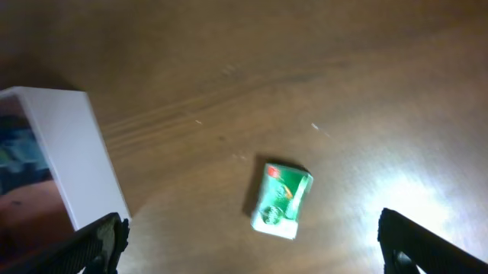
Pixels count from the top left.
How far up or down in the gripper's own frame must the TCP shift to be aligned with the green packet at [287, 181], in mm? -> 103 millimetres down.
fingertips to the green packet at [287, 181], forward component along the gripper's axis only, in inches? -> 7.0 inches.
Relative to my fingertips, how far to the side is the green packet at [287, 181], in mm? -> 54 millimetres right.
